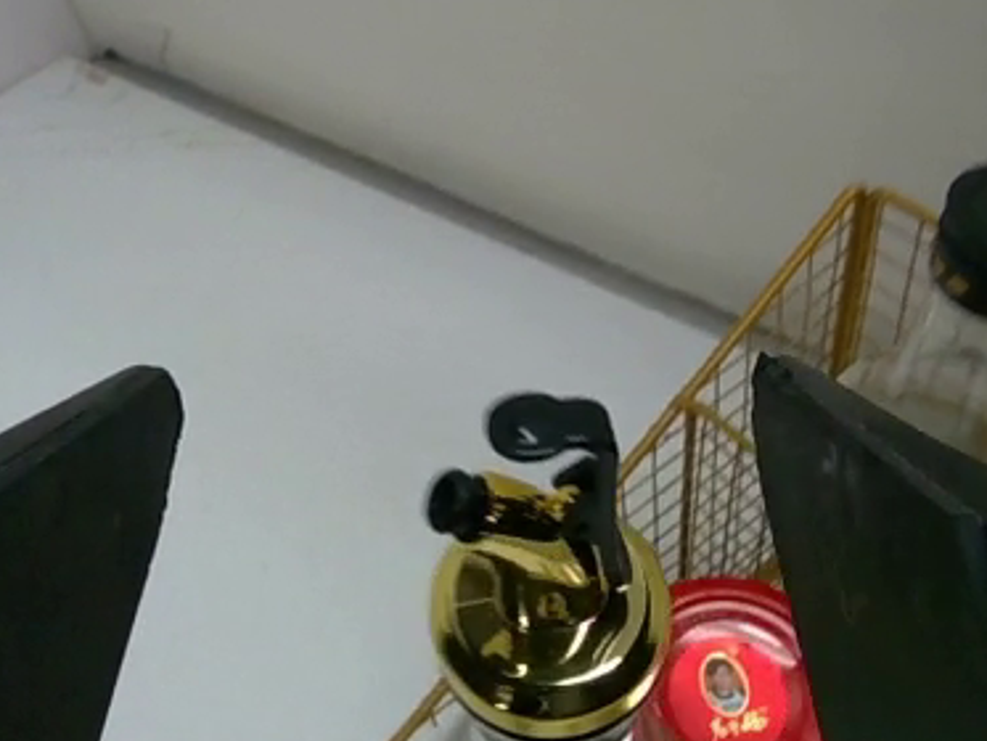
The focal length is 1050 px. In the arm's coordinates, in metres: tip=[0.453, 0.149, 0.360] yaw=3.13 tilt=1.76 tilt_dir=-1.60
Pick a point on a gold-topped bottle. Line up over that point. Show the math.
Gold-topped bottle: pixel (549, 599)
Where the gripper would land: below the image
Gap right in the image ≈ 0.010 m
Gap up in the image ≈ -0.022 m (measured in the arm's xy plane; from this camera angle, the point appears above the landing spot)
Image right, in the arm's axes = (cos(yaw), sin(yaw)) = (cos(3.13), sin(3.13)) = (-1.000, 0.012)
Image up, in the arm's axes = (-sin(yaw), cos(yaw)) = (-0.012, -1.000)
Move = gap right × image right + gap up × image up = 0.010 × (-1.000, 0.012) + (-0.022) × (-0.012, -1.000) = (-0.010, 0.022) m
Goal = tip + move = (0.453, 0.149) + (-0.010, 0.022) = (0.443, 0.171) m
Length of the move = √((-0.010)² + 0.022²) = 0.024 m
Lined up before moving (within 0.02 m)? 0.024 ≥ 0.02, so no
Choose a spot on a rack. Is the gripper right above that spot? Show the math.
Rack: pixel (853, 255)
Where the gripper would land: below the image
Gap right in the image ≈ 0.102 m
Gap up in the image ≈ 0.140 m
Image right, in the arm's axes = (cos(yaw), sin(yaw)) = (cos(3.13), sin(3.13)) = (-1.000, 0.012)
Image up, in the arm's axes = (-sin(yaw), cos(yaw)) = (-0.012, -1.000)
Move = gap right × image right + gap up × image up = 0.102 × (-1.000, 0.012) + 0.140 × (-0.012, -1.000) = (-0.104, -0.139) m
Goal = tip + move = (0.453, 0.149) + (-0.104, -0.139) = (0.349, 0.010) m
Length of the move = √((-0.104)² + (-0.139)²) = 0.174 m
Lined up (within 0.02 m)? 0.174 ≥ 0.02, so no
